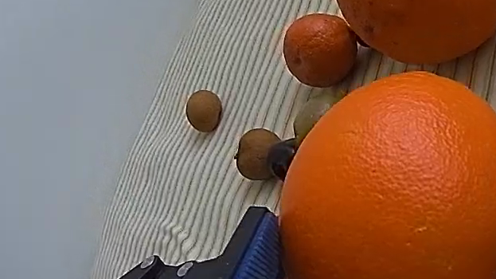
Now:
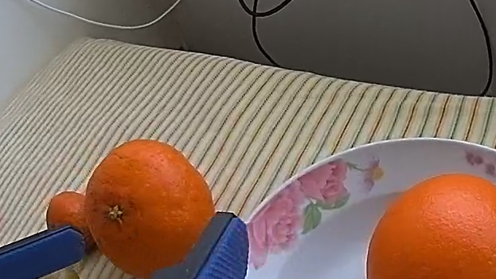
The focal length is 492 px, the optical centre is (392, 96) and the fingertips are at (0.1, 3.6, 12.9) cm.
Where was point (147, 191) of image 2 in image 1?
out of view
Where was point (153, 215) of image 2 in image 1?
out of view
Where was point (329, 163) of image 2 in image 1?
out of view
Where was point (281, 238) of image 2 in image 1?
out of view
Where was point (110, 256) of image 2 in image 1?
[386, 46]
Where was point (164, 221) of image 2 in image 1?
out of view
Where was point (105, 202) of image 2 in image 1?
out of view
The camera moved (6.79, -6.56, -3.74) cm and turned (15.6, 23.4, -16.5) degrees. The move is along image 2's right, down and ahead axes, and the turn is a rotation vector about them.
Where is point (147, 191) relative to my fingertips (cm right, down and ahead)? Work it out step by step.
Match in image 1: out of view, so can't triangulate
Estimated depth: about 21.5 cm
Right of the camera: about -11.9 cm
Down from the camera: about 4.7 cm
From the fingertips = (right, down, depth) - fingertips = (-11.9, 4.7, 21.5) - (0.1, 3.6, 12.9) = (-12.0, 1.1, 8.6) cm
Between the fingers? no
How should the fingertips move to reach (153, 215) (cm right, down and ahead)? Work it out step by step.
Match in image 1: out of view, so can't triangulate
Estimated depth: about 21.4 cm
Right of the camera: about -11.6 cm
Down from the camera: about 5.8 cm
From the fingertips = (right, down, depth) - fingertips = (-11.6, 5.8, 21.4) - (0.1, 3.6, 12.9) = (-11.7, 2.2, 8.5) cm
Between the fingers? no
